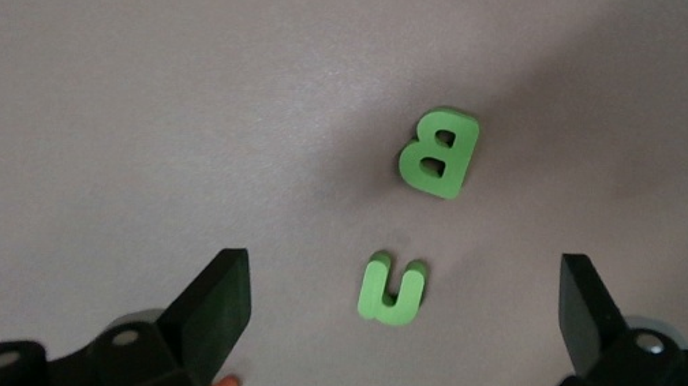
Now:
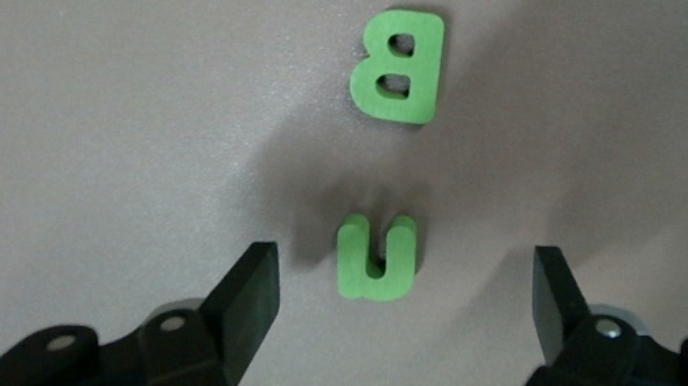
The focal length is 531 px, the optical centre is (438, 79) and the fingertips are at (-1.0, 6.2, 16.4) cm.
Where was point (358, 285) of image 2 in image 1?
[373, 309]
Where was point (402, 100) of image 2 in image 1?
[436, 178]
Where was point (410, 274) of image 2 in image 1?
[415, 306]
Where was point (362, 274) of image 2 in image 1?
[378, 302]
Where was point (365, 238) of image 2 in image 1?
[385, 273]
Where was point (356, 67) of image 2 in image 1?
[407, 147]
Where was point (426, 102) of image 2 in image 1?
[454, 183]
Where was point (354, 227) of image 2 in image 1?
[379, 263]
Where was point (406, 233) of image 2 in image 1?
[417, 276]
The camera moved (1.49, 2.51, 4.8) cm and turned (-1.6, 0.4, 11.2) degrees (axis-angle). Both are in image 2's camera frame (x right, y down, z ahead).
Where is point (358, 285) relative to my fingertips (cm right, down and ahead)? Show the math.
Same point in image 1: (373, 309)
Lens distortion: small
With the camera's turn undone = (373, 309) rotated by (1.6, -0.4, -11.2) degrees = (414, 300)
Parallax in x = 414 − 358 = 56 px
Pixels from centre = 414 − 438 = -24 px
Depth = (focal length × move right − pixels from centre × move ahead) / parallax = (531 × 1.49 − (-24) × 4.8) / 56 = (791.19 − (-115.2)) / 56 = 906.39 / 56 = 16.2 cm
Right of the camera = (x − centre x) × depth / focal length = (358 − 438) × 16.2 / 531 = -2.4 cm
Down from the camera = (y − centre y) × depth / focal length = (285 − 79) × 16.2 / 531 = 6.3 cm
From the fingertips = (right, down, depth) − fingertips = (-2.4, 6.3, 16.2) − (-1.0, 6.2, 16.4) = (-1.4, 0.1, -0.2) cm
Between the fingers? yes
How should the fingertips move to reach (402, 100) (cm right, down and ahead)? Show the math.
Same point in image 1: (436, 178)
Lens distortion: small
With the camera's turn undone = (436, 178) rotated by (1.6, -0.4, -11.2) degrees = (450, 162)
Parallax in y = 162 − 100 = 62 px
Pixels from centre = 162 − 79 = 83 px
Depth = (focal length × move down − pixels from centre × move ahead) / parallax = (531 × 2.51 − 83 × 4.8) / 62 = (1332.81 − 398.4) / 62 = 934.41 / 62 = 15.1 cm
Right of the camera = (x − centre x) × depth / focal length = (402 − 438) × 15.1 / 531 = -1.0 cm
Down from the camera = (y − centre y) × depth / focal length = (100 − 79) × 15.1 / 531 = 0.6 cm
From the fingertips = (right, down, depth) − fingertips = (-1.0, 0.6, 15.1) − (-1.0, 6.2, 16.4) = (0.0, -5.6, -1.3) cm
Between the fingers? no
